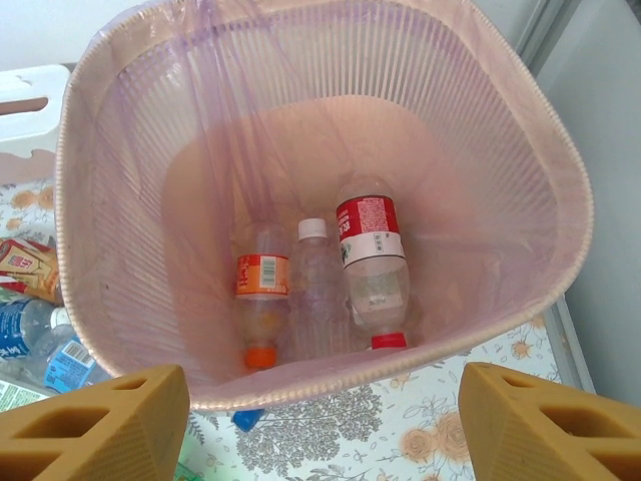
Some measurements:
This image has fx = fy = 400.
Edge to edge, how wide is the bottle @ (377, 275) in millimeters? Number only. 60
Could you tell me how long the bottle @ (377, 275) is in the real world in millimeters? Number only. 175
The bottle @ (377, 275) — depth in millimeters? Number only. 374
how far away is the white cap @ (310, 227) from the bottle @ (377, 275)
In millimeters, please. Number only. 89
